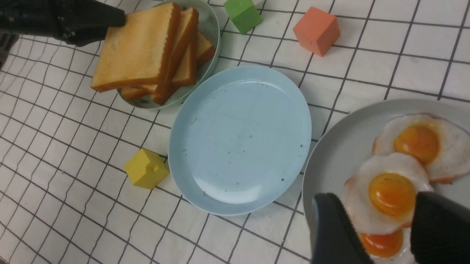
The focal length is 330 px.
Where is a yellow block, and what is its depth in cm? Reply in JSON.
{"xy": [145, 169], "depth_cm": 43.6}
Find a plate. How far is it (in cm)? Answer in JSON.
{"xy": [240, 136], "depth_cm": 42.7}
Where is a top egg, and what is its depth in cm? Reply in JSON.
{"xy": [420, 136], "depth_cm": 32.1}
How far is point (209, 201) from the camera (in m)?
0.41
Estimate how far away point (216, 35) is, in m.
0.50
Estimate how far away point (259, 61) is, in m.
0.46
